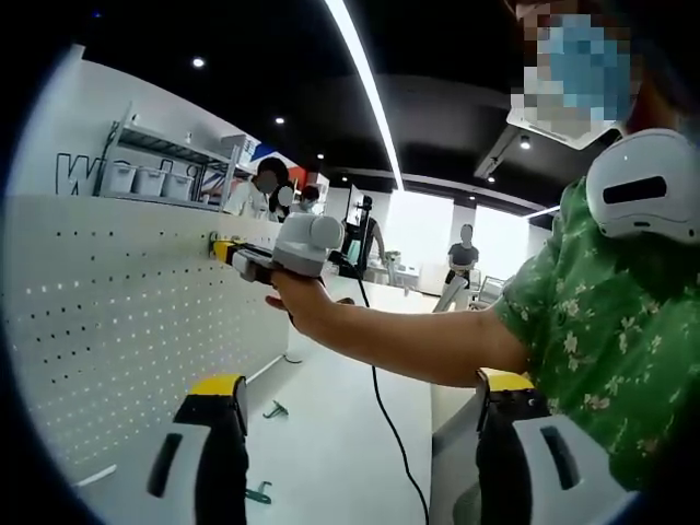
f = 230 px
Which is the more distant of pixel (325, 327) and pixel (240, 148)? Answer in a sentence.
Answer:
The farther one is pixel (240, 148).
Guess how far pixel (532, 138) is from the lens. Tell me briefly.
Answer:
2.15m, roughly.
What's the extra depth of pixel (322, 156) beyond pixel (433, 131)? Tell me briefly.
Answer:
1.69m, approximately.
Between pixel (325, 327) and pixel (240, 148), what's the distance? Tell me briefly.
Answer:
Somewhere around 2.93m.
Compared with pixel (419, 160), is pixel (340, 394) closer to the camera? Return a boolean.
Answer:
true
